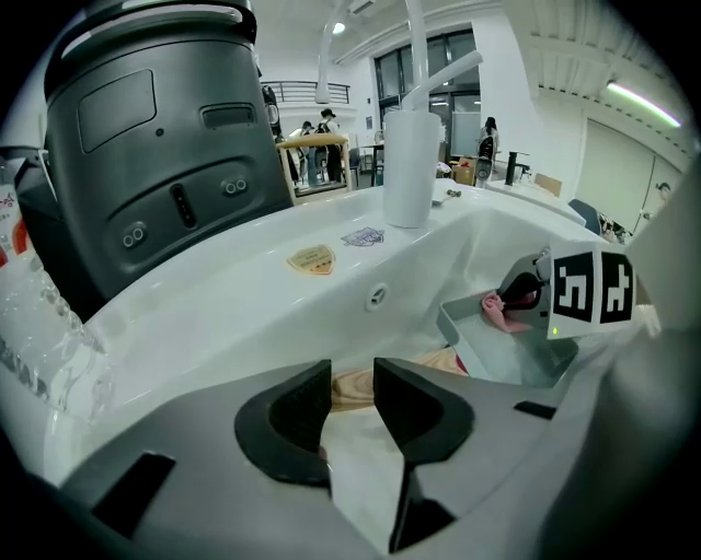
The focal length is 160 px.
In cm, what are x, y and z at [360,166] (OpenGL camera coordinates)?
(23.3, 272.5, -353.6)

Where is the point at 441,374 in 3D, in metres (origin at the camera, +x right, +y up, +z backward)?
(0.045, -0.048, -0.069)

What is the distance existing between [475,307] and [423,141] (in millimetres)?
232

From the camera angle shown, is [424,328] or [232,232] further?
[424,328]

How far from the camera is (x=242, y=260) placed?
13.4 cm

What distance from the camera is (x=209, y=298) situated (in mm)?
102

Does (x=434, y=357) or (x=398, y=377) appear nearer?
(x=398, y=377)

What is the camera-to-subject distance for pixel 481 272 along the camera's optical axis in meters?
0.279

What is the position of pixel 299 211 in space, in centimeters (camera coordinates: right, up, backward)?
(-5.3, 6.9, -15.8)

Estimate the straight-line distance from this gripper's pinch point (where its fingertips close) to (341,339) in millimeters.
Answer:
30

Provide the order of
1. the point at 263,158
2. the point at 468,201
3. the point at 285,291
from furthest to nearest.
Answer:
1. the point at 263,158
2. the point at 468,201
3. the point at 285,291

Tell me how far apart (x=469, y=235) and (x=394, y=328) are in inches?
8.20

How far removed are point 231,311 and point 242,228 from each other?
83 millimetres

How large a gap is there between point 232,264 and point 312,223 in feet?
0.286

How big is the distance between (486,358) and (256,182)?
55.0cm

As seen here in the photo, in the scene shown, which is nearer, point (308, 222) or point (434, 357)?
point (434, 357)

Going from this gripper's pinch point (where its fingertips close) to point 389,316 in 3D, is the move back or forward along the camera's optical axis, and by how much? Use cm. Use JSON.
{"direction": "forward", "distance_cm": 5.8}

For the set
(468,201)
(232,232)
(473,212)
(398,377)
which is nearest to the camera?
(398,377)

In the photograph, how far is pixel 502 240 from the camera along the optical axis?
23.5cm

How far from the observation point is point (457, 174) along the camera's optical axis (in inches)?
136.71

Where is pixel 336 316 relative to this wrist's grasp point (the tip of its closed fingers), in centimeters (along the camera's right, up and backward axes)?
(-1.9, 2.5, -1.1)

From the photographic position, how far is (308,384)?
7.1cm

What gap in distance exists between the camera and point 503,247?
23.7 cm

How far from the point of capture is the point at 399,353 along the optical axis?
0.201 metres

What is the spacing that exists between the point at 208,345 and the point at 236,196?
36.2 cm

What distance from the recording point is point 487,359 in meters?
0.165

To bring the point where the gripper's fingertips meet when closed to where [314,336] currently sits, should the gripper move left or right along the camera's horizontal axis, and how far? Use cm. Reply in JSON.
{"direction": "left", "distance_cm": 3.4}
